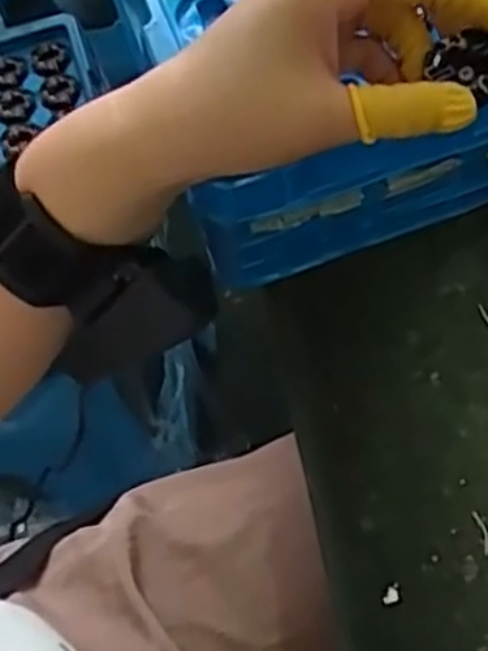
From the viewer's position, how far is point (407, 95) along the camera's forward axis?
0.964 ft

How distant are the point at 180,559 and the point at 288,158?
0.275 metres

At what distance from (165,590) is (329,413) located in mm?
186

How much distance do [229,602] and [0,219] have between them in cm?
26.4

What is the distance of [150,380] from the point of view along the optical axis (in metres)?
0.903

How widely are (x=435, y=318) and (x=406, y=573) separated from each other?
0.109 m

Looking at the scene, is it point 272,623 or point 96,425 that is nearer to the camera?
point 272,623

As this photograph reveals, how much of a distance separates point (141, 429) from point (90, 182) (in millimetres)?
597

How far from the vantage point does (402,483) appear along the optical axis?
0.349 meters

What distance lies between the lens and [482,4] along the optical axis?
0.961 feet

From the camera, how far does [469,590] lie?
32.8cm

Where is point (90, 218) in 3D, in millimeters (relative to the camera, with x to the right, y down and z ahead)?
(-58, -41, 329)

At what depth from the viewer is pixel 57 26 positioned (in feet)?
2.414

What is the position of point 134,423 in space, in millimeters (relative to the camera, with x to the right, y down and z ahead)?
(-108, 97, 890)

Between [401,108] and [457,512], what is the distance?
160 millimetres

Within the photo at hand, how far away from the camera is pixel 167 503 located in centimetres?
53.8

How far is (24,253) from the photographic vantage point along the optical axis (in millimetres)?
332

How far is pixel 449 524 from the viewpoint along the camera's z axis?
0.340m

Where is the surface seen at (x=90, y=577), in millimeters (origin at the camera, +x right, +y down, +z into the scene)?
(-82, 136, 492)
